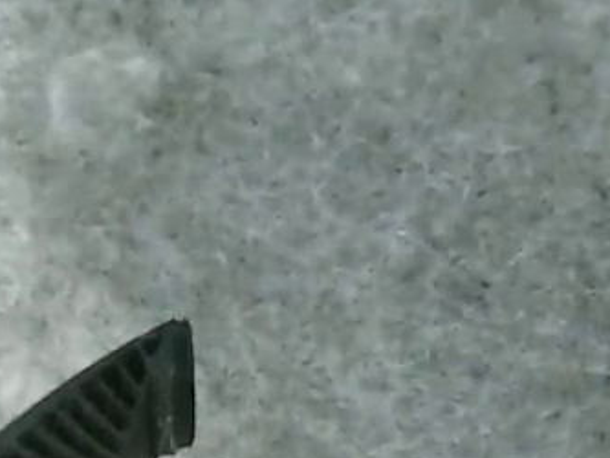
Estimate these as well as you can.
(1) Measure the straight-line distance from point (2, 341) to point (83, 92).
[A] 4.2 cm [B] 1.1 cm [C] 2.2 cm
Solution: A
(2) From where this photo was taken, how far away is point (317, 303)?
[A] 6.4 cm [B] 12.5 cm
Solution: B
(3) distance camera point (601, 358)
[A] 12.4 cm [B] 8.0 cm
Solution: A
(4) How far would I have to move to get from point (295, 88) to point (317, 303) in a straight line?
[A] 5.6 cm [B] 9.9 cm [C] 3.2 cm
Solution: C
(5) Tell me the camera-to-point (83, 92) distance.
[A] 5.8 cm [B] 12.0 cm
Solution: B
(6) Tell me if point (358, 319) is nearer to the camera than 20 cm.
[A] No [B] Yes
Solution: B
